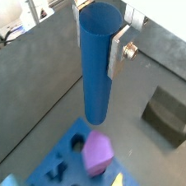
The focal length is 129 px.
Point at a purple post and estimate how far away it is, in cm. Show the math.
Pixel: (97, 154)
Endpoints: (83, 148), (110, 161)
Apparent size = √((110 - 83)² + (161 - 148)²) = 30 px
True size ≈ 5.5 cm
Depth = focal length · true size / apparent size = 129 · 5.5 / 30 = 23.6 cm
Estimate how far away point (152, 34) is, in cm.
57.2
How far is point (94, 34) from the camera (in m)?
0.11
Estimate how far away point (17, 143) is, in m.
0.40
